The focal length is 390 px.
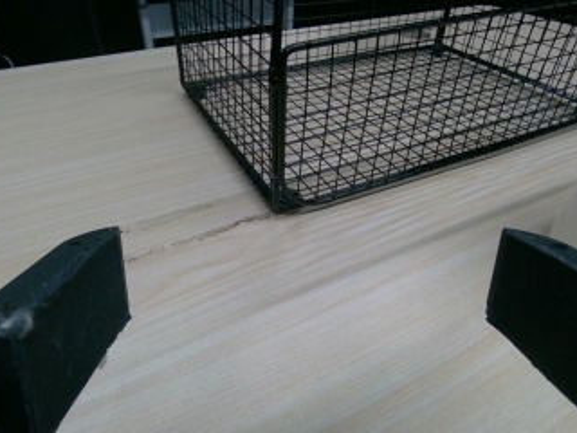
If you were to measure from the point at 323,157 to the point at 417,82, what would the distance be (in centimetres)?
18.6

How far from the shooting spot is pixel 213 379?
0.507 feet

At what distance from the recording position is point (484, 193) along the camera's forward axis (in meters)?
0.262

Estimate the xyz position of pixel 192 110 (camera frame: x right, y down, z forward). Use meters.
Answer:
(-0.084, -0.091, 0.335)

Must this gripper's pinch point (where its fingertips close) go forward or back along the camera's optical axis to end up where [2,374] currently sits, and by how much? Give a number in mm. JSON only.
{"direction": "back", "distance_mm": 61}

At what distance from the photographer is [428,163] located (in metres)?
0.275

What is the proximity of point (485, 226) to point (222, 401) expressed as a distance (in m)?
0.180

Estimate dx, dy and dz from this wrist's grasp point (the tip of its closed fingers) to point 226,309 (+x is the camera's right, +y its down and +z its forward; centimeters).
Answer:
(-3.4, 3.6, 6.7)

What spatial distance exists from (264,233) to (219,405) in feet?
0.319

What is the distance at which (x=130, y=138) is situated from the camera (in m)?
0.296

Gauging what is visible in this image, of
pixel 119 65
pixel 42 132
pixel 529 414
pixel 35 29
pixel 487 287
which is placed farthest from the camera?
pixel 35 29

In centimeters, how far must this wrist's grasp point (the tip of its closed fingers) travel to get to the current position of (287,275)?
8.8

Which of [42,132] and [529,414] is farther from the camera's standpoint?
[42,132]

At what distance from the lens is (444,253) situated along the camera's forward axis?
217mm

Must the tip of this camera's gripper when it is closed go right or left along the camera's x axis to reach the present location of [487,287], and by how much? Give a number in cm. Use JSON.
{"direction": "right", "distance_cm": 9.5}

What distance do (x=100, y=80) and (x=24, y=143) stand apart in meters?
0.125

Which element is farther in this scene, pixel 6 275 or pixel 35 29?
pixel 35 29

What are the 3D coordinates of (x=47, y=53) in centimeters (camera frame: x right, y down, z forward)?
(-94.7, -64.2, 149.0)

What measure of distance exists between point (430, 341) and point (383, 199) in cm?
10.2

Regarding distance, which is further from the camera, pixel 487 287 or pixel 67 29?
pixel 67 29

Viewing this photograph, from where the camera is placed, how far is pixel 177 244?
211 mm

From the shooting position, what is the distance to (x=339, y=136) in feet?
0.999

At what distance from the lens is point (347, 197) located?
9.75 inches

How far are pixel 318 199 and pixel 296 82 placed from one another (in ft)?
0.637

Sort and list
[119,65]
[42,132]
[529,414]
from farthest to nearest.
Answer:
1. [119,65]
2. [42,132]
3. [529,414]

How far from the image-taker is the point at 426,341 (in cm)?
17.3

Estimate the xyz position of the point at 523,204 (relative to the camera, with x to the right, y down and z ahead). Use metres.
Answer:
(0.150, -0.007, 0.255)
